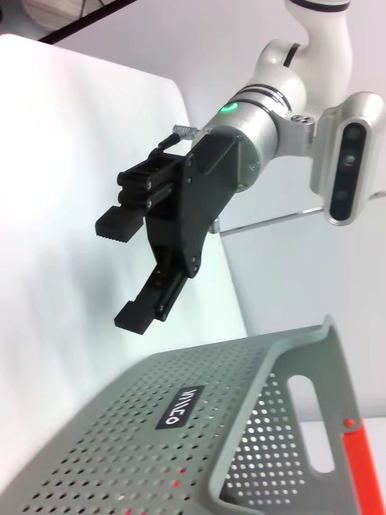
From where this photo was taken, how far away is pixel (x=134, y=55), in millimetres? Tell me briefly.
781 millimetres.

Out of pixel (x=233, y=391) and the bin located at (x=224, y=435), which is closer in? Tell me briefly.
the bin located at (x=224, y=435)

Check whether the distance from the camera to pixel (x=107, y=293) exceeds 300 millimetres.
yes

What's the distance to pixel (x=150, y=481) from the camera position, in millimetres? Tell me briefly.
The depth is 271 millimetres.

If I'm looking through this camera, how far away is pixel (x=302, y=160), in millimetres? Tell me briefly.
Estimated at 704 millimetres.

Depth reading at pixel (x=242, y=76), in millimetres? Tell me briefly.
Estimated at 714 millimetres.

